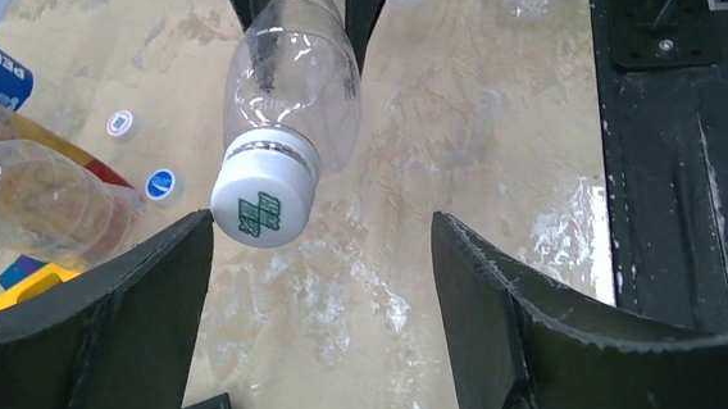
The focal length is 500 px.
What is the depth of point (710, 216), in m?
0.321
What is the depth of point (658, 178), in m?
0.341
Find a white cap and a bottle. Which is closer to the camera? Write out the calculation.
White cap: at (264, 191), depth ≈ 14.0 cm
Bottle: at (292, 85), depth ≈ 17.7 cm
Comparison: 14.0 < 17.7
Closer to the camera: white cap
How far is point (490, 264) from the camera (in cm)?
10.0
